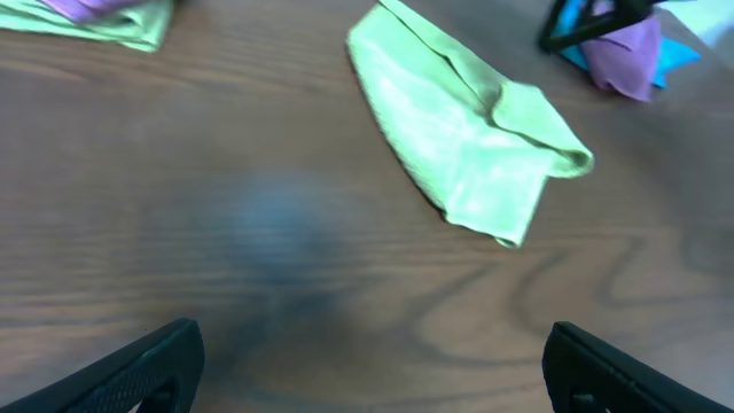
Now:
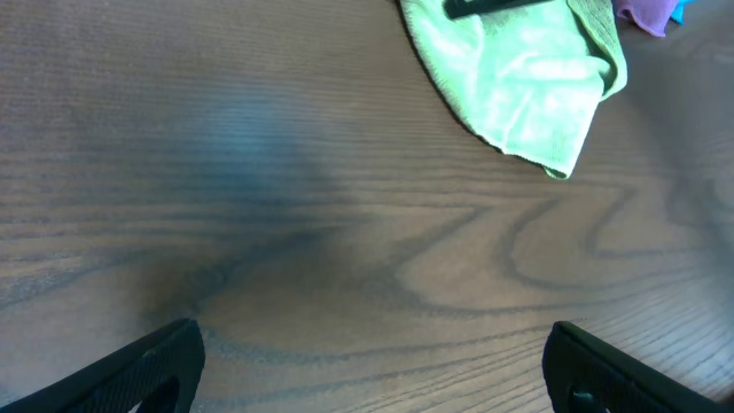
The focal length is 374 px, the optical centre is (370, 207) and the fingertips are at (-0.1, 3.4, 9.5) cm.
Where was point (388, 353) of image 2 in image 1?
[411, 404]
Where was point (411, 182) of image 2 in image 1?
[418, 244]
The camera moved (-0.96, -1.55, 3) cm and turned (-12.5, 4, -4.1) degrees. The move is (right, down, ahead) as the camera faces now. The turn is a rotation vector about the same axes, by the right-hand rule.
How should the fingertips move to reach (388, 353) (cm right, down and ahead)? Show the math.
In image 1: (411, 404)
Lens distortion: small
With the camera's turn undone = (411, 404) rotated by (12.5, -4, 4.1) degrees = (372, 310)
Disparity in y = 310 - 353 = -43 px
Pixels from centre = 310 - 207 = 103 px
Depth = (focal length × move down - pixels from centre × move ahead) / disparity = (374 × (-1.55) - 103 × 3) / (-43) = (-579.7 - 309) / (-43) = -888.7 / (-43) = 20.7 cm
Right of the camera = (x - centre x) × depth / focal length = (388 - 370) × 20.7 / 374 = 1.0 cm
Down from the camera = (y - centre y) × depth / focal length = (353 - 207) × 20.7 / 374 = 8.1 cm
Offset = (right, down, depth) - fingertips = (1.0, 8.1, 20.7) - (-0.1, 3.4, 9.5) = (1.1, 4.7, 11.2) cm
Between the fingers? no
